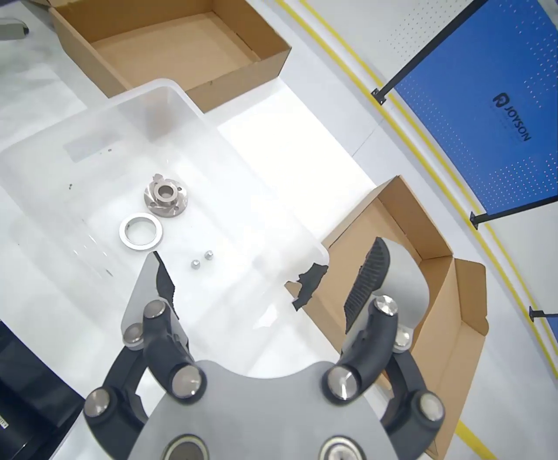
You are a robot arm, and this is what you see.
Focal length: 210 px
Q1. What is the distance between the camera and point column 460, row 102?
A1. 138.1 cm

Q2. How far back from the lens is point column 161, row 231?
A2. 28.5 cm

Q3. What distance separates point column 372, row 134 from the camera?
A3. 161.6 cm

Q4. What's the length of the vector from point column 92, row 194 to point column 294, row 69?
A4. 173.8 cm

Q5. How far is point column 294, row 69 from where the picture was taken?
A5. 149.3 cm

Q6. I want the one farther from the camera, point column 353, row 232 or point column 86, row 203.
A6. Point column 353, row 232

